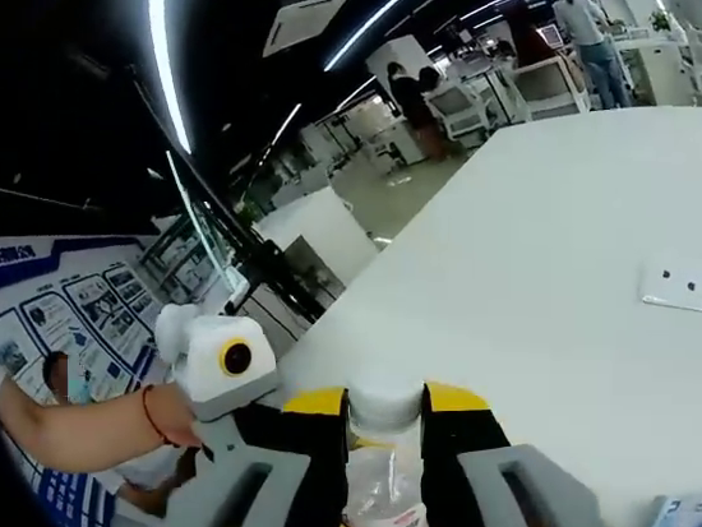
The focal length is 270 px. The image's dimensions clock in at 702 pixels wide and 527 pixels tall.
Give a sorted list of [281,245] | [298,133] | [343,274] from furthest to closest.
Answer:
1. [298,133]
2. [343,274]
3. [281,245]

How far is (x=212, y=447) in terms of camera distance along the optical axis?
0.123 meters

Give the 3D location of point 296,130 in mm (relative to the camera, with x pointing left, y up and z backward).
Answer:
(1101, 2552, -4707)

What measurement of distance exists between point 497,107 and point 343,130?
3.052 metres

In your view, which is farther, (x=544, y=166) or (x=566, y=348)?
(x=544, y=166)

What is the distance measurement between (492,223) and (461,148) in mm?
3181

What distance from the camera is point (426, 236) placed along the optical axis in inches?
18.71

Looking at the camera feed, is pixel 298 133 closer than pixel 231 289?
No

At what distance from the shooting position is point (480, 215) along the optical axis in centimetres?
41.5

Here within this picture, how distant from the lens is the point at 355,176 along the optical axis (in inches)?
190.04

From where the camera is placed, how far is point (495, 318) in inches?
9.82

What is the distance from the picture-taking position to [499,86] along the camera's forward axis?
8.028ft

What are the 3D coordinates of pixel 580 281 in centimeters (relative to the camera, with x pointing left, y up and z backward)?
(-23.0, -1.9, -20.0)

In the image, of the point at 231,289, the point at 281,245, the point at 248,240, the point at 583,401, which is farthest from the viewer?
the point at 281,245

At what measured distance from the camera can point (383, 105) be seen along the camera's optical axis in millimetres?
4420

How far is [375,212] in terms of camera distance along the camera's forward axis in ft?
10.706

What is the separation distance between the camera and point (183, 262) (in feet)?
14.109

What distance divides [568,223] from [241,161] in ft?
17.547

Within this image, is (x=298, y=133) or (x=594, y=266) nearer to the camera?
(x=594, y=266)

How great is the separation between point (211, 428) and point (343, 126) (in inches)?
210.38

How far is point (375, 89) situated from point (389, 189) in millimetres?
2481

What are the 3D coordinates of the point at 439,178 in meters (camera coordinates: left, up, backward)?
(-1.006, 0.992, -2.878)

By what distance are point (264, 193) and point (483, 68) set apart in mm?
4213
